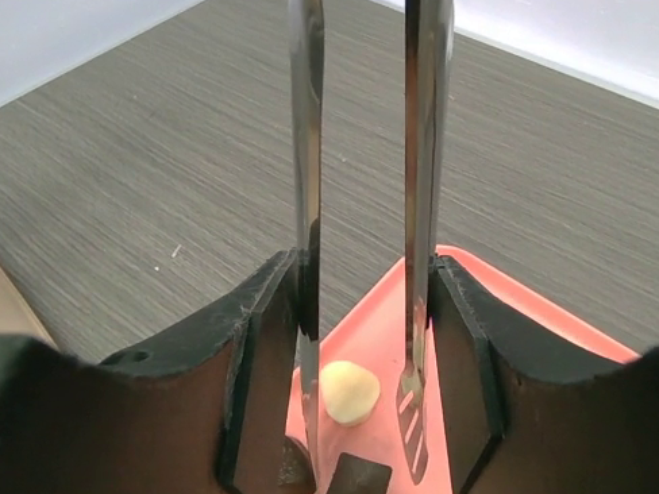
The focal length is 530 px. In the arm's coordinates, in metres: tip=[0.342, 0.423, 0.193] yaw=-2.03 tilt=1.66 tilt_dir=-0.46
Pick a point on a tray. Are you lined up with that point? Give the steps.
Tray: pixel (367, 338)
Going straight down, the gripper lands at: (362, 461)
Error right in the image ≈ 0.002 m
Error up in the image ≈ 0.076 m
Image right, in the arm's axes = (cos(yaw), sin(yaw)) = (cos(-2.03), sin(-2.03)) = (-0.443, -0.896)
Image up, in the arm's axes = (-sin(yaw), cos(yaw)) = (0.896, -0.443)
Move = error right · image right + error up · image up = 0.002 · (-0.443, -0.896) + 0.076 · (0.896, -0.443) = (0.067, -0.035) m
Goal = tip + move = (0.342, 0.423) + (0.067, -0.035) = (0.409, 0.388) m
Length of the move = √(0.067² + (-0.035)²) = 0.076 m
Lined up (within 0.02 m)? 0.076 ≥ 0.02, so no
